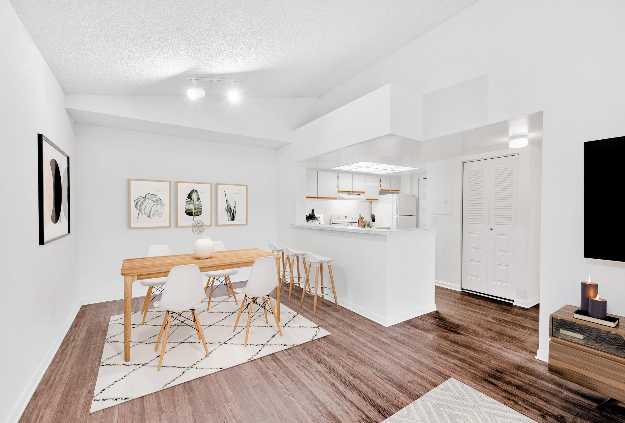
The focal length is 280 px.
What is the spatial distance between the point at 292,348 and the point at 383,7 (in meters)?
3.46

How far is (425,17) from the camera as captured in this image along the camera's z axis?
315cm

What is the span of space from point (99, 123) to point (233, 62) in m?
2.32

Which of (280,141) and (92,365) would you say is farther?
(280,141)

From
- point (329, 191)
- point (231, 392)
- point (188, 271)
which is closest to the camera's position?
point (231, 392)

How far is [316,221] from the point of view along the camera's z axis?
5.80 m

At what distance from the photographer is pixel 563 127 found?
2373 millimetres

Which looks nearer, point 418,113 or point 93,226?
point 418,113

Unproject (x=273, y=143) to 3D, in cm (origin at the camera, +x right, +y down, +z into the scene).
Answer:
(-73, -127, 529)

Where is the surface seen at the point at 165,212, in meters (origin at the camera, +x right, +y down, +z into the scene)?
(-2.39, 0.02, 4.61)

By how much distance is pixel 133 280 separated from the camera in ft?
8.41

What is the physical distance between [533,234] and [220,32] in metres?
4.63

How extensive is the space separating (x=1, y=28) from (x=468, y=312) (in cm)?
512

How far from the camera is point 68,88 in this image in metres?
3.29

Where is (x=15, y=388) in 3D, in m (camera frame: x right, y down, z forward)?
(-1.93, 1.15, 1.85)

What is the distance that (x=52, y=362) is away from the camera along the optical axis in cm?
252

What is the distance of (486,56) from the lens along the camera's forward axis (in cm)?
289

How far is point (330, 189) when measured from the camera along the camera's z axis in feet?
21.3

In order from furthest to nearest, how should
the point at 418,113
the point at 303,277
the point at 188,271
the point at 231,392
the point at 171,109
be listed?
the point at 303,277
the point at 171,109
the point at 418,113
the point at 188,271
the point at 231,392

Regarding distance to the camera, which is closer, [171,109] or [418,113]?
[418,113]

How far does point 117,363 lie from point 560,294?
12.7ft

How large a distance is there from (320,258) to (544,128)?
2678mm

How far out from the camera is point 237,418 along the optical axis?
186cm
